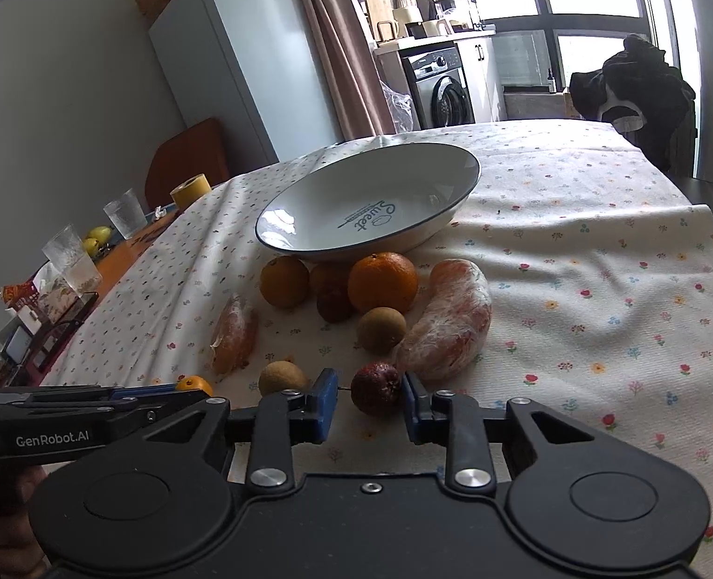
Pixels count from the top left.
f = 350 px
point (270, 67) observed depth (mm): 962
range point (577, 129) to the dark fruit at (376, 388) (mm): 460
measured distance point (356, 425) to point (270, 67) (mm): 1170
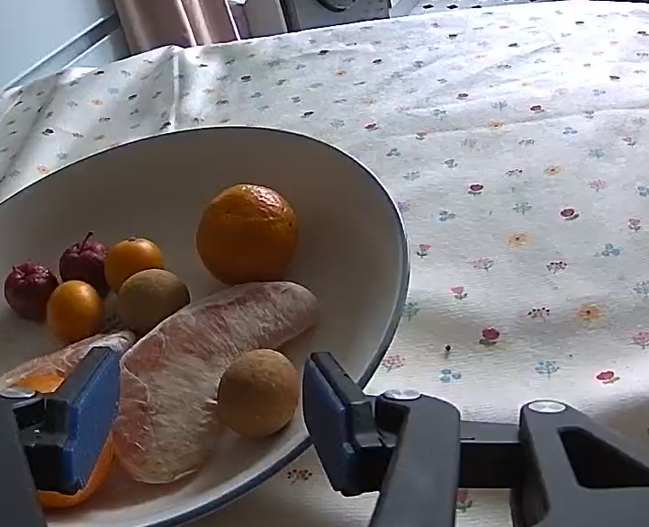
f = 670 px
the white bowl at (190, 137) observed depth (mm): 300
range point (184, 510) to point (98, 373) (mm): 56
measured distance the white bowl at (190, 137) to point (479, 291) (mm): 148
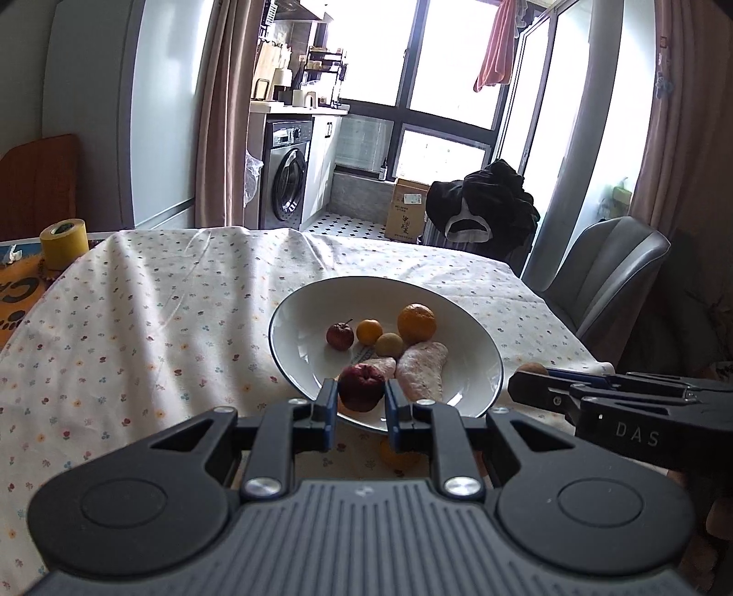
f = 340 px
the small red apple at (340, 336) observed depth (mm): 308
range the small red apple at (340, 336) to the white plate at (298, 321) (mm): 41
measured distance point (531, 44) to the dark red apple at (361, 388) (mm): 2684
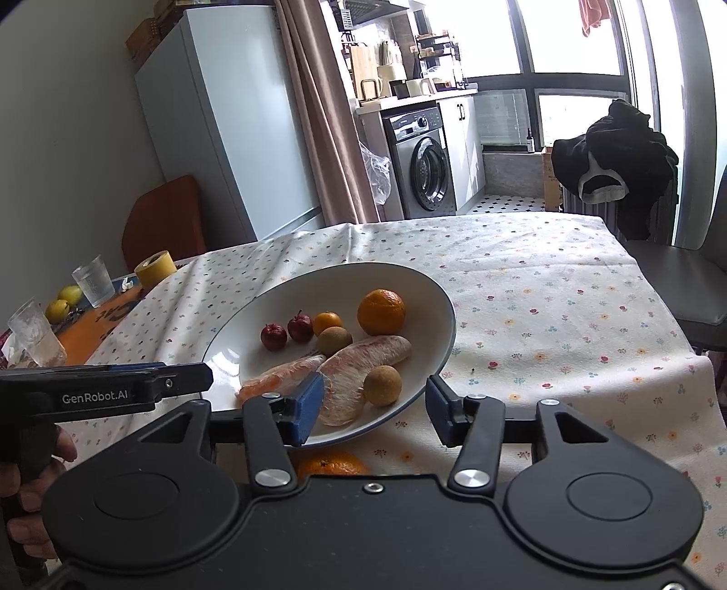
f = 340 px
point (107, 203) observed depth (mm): 1008
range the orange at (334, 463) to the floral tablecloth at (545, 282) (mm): 255
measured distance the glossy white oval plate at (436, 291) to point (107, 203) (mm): 1387
